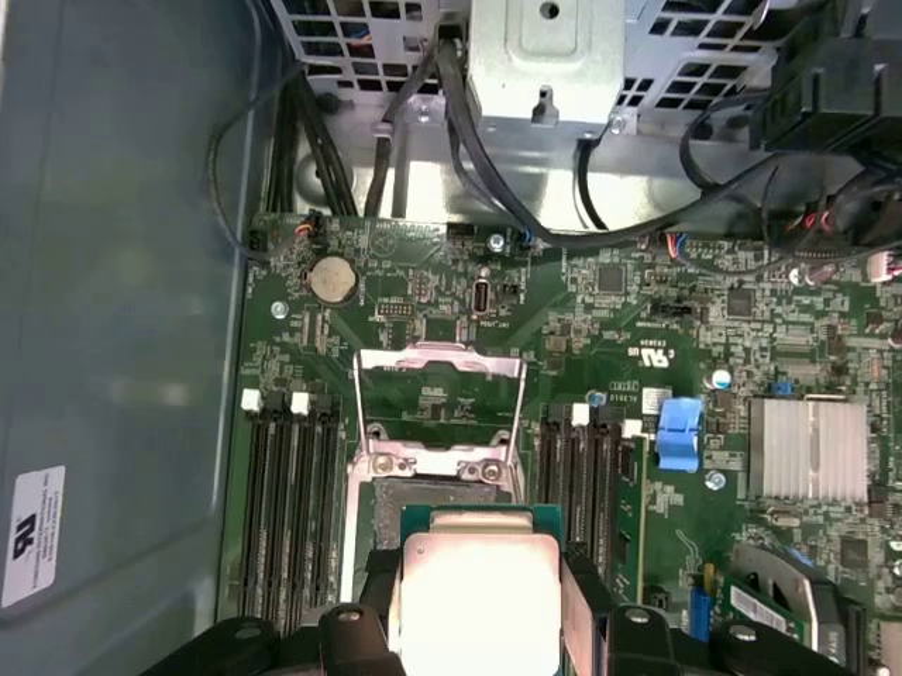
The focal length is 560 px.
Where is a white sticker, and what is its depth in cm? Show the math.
Location: (31, 533)
Endpoints: (26, 597), (42, 469)
Size in the image = sqrt((42 - 26)**2 + (597 - 469)**2) = 129 px
Physical size ~ 3.0 cm
Depth = focal length * physical size / size in the image = 560 * 3.0 / 129 = 13.0 cm
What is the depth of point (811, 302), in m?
0.25
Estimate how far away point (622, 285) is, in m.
0.25
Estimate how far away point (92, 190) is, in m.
0.15
